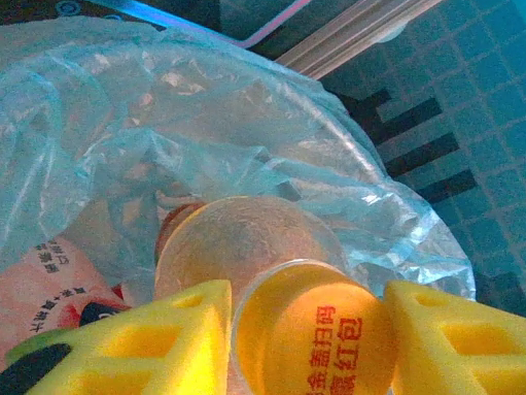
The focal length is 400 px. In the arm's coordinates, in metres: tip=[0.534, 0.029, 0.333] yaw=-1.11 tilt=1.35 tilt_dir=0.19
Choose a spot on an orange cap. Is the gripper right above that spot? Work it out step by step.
Orange cap: at (313, 332)
Where the gripper would land: (308, 301)
Offset right in the picture ~ -0.007 m
Offset up in the picture ~ -0.011 m
Picture right, in the arm's axes = (cos(yaw), sin(yaw)) = (cos(-1.11), sin(-1.11)) = (0.445, -0.896)
Picture up, in the arm's axes = (-sin(yaw), cos(yaw)) = (0.896, 0.445)
Move = offset right * picture right + offset up * picture up = -0.007 * (0.445, -0.896) + (-0.011) * (0.896, 0.445) = (-0.013, 0.001) m
Target = tip + move = (0.534, 0.029) + (-0.013, 0.001) = (0.521, 0.030) m
Distance to move = sqrt((-0.013)**2 + 0.001**2) = 0.013 m
Lined up (within 0.02 m)? 0.013 < 0.02, so yes
